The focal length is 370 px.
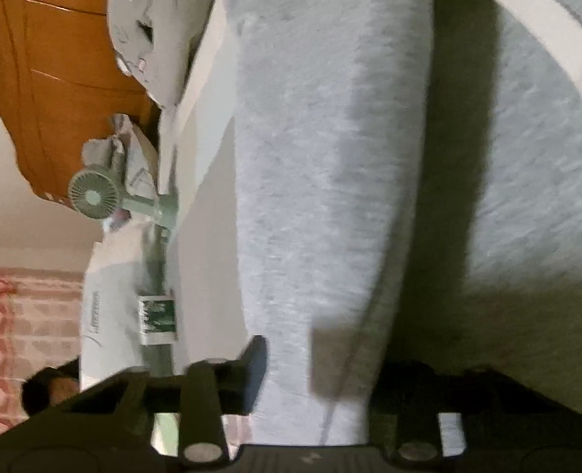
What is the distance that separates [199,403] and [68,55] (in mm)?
1025

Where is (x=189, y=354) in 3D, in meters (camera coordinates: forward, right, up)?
(0.511, -0.153, -0.173)

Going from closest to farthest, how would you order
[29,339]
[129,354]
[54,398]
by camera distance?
[129,354] < [54,398] < [29,339]

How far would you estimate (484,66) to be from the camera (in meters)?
0.096

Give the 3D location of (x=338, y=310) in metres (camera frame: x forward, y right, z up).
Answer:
(0.103, 0.014, -0.021)

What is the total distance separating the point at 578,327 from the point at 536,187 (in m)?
0.039

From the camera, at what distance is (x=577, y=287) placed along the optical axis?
0.229ft

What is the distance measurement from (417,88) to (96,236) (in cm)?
256.2

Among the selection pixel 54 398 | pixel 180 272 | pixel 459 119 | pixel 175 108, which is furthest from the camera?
pixel 54 398

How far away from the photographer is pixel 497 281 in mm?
93

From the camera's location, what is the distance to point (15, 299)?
190.8 centimetres

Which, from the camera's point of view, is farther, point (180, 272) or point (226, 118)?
point (180, 272)

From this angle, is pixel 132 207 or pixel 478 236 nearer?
pixel 478 236

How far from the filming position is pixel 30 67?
777mm

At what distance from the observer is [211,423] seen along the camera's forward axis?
0.071m

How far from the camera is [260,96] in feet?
0.705

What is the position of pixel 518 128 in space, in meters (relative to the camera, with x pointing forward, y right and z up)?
(0.087, 0.064, 0.032)

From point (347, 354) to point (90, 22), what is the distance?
3.042ft

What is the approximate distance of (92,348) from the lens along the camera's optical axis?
689 mm

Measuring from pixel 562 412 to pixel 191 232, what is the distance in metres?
0.481

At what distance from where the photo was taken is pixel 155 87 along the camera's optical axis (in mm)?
660

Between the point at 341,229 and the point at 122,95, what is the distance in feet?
3.380

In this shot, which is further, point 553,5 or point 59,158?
point 59,158
